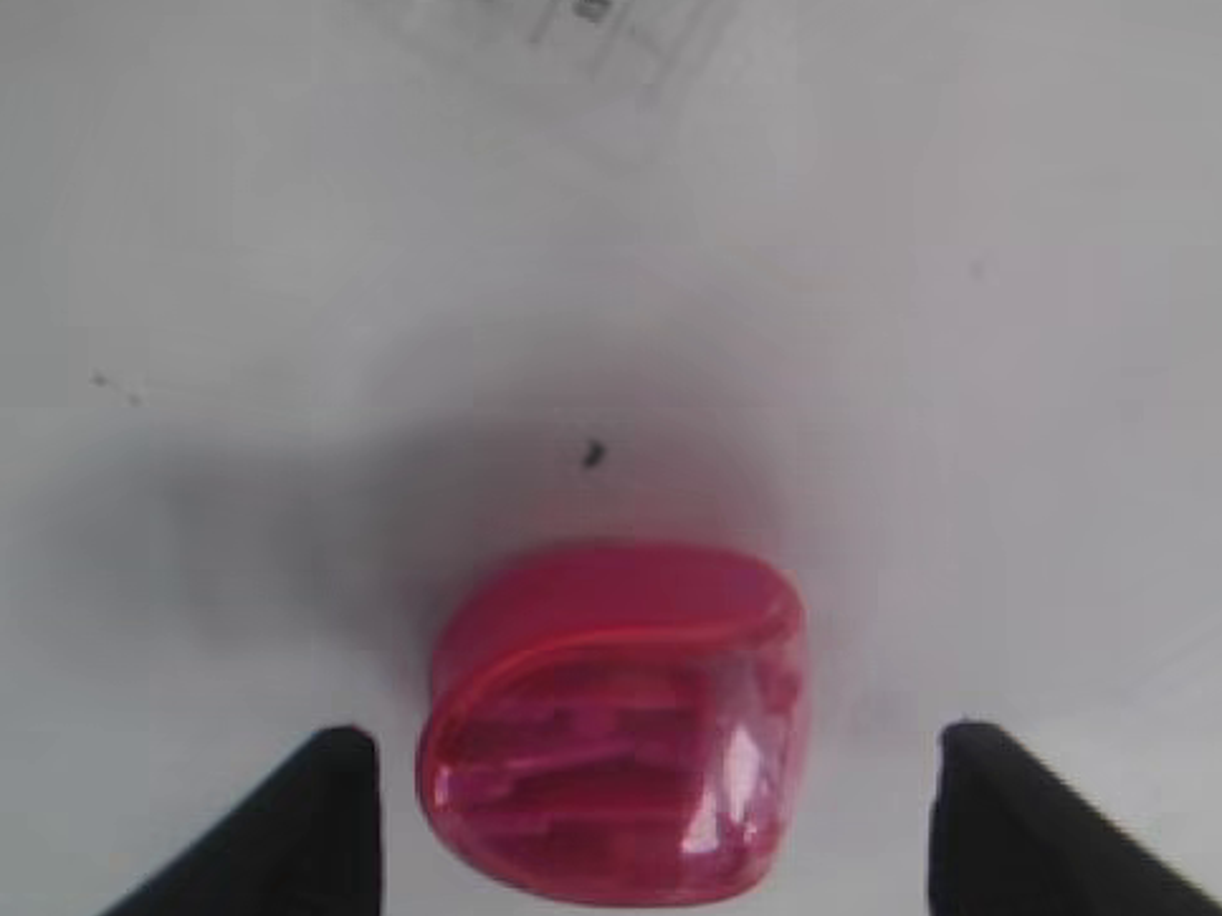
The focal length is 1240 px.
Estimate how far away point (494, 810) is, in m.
0.125
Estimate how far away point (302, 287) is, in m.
0.118
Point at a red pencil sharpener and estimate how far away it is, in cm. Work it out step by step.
Position in the image: (616, 742)
Endpoints: (428, 724), (808, 724)
Span in pixels = 808 - 428 = 380 px
Actual span ≈ 3.8 cm
Distance from the camera = focal length × actual span / span in pixels = 1240 × 3.8 / 380 = 12.4 cm
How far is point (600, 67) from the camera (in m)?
0.110
